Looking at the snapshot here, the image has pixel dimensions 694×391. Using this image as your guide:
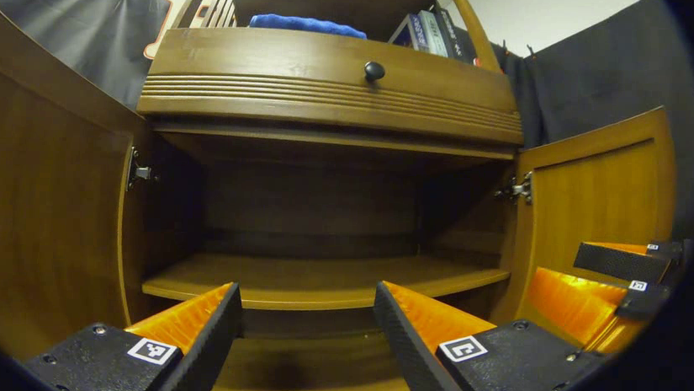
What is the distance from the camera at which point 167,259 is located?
1.112 feet

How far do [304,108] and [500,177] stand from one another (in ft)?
1.15

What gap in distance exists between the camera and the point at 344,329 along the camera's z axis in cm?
62.9

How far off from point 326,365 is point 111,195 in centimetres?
54.9

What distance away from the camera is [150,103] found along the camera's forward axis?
217 mm

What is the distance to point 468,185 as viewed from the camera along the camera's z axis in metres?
0.49

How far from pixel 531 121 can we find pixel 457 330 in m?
1.25

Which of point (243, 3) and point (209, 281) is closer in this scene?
point (209, 281)

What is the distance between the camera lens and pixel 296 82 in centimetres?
26.7

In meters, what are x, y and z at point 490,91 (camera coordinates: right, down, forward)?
(0.232, -0.171, 0.350)

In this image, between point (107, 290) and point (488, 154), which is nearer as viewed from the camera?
point (107, 290)

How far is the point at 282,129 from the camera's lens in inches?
10.55

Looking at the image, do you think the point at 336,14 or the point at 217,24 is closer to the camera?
the point at 217,24

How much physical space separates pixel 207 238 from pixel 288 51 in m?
0.49

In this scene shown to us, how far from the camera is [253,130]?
0.26 meters

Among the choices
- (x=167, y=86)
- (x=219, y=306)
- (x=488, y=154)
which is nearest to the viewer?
(x=219, y=306)

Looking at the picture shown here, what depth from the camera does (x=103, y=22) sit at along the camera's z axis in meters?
0.36

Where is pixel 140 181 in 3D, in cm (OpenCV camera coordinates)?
(-22.9, -1.0, 23.6)

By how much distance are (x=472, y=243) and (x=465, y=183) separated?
0.439 ft

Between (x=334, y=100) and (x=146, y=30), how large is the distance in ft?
2.37

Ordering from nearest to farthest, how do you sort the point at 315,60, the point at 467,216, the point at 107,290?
the point at 107,290 → the point at 315,60 → the point at 467,216

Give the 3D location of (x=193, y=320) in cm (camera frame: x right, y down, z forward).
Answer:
(-6.6, 6.9, 9.7)

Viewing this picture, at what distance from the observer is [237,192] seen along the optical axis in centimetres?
57.0
